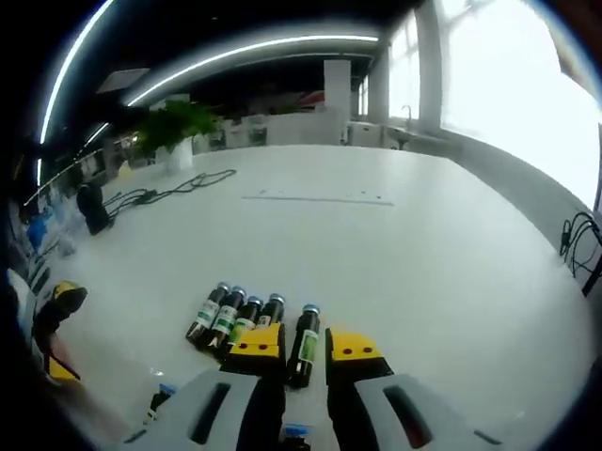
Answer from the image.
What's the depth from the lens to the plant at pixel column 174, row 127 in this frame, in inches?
Depth: 20.6 inches.
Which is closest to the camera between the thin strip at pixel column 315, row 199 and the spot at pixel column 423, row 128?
That's the thin strip at pixel column 315, row 199.
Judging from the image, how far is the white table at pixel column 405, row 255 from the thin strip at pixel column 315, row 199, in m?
Estimated: 0.191 meters.
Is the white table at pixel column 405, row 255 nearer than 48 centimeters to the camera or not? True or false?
True
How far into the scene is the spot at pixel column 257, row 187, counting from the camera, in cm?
41.6 centimeters.
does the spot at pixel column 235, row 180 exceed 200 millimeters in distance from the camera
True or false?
True
